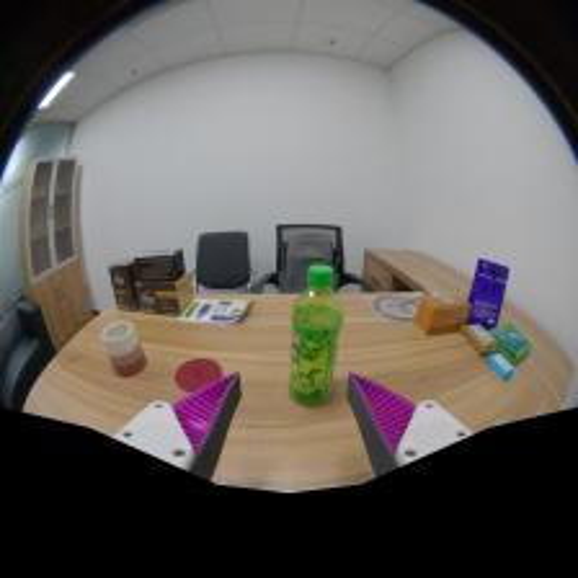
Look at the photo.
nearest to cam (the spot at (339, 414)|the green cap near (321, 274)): the green cap near (321, 274)
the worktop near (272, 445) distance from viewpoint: 234mm
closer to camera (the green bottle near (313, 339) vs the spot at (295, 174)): the green bottle near (313, 339)
